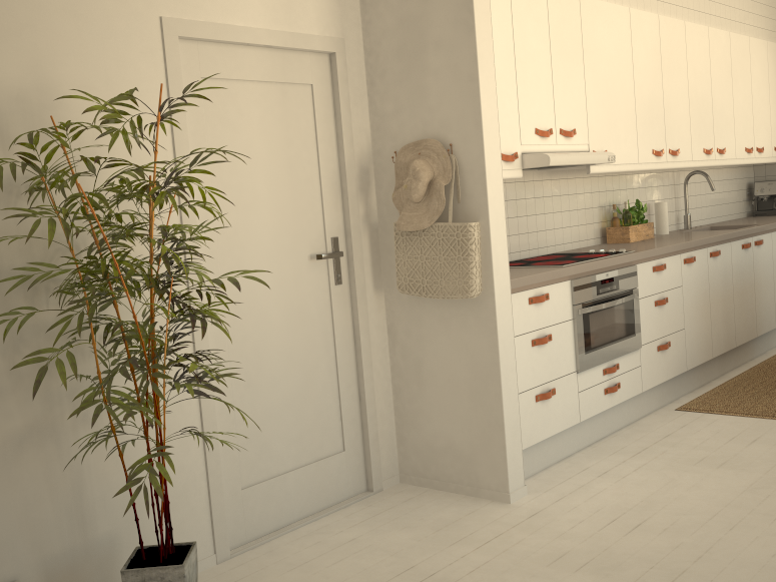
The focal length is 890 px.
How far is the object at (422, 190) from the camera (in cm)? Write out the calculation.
Opposite edges: (424, 139), (420, 230)
Actual size ≈ 39.1 cm
Size in the image = sqrt((424 - 420)^2 + (230 - 139)^2) = 91 px
Distance = focal length * actual size / size in the image = 890 * 39.1 / 91 = 382.4 cm
